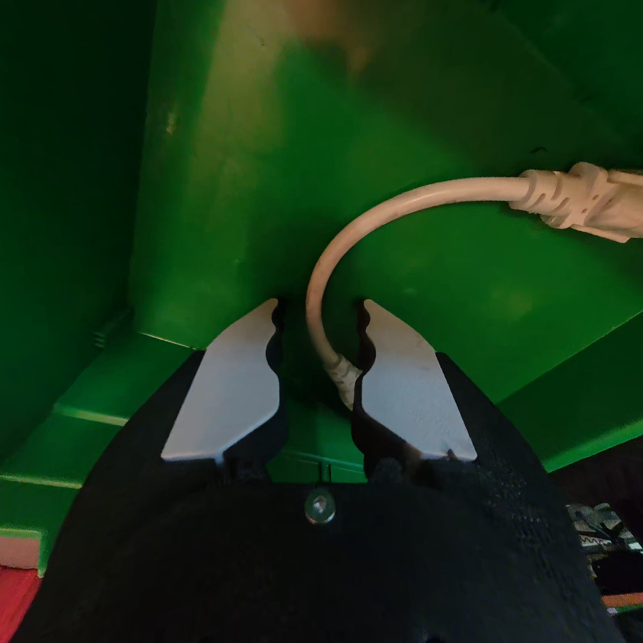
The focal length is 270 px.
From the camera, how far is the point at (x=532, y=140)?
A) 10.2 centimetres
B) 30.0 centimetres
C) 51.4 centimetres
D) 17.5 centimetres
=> A
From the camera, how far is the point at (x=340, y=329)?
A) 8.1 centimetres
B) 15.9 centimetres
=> B
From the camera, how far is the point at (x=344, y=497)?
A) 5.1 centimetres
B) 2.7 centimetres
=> A
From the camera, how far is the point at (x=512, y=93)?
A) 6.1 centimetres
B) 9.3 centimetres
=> B
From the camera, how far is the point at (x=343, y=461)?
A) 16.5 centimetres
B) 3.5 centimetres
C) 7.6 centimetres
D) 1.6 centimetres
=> A
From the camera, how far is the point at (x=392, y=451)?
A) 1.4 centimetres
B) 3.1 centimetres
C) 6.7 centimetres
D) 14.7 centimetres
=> C
